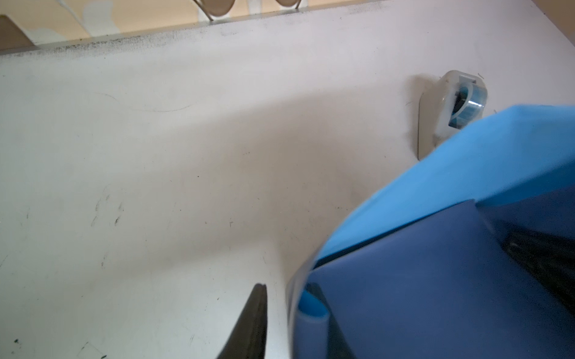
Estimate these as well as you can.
Question: What distance is the spot at pixel <157, 284> from the camera at?
Answer: approximately 21.3 cm

Question: Estimate the distance between the camera and the spot at pixel <456, 53>.
Answer: approximately 35.2 cm

Question: how far apart the spot at pixel <100, 148> and the spot at pixel <84, 61>
Answer: approximately 14.8 cm

Question: Depth of the spot at pixel <293, 195> from the viewer?
Answer: approximately 25.2 cm

Question: Is the distance from the camera to the spot at pixel <100, 148> greater than the distance to the spot at pixel <200, 288>?
Answer: yes

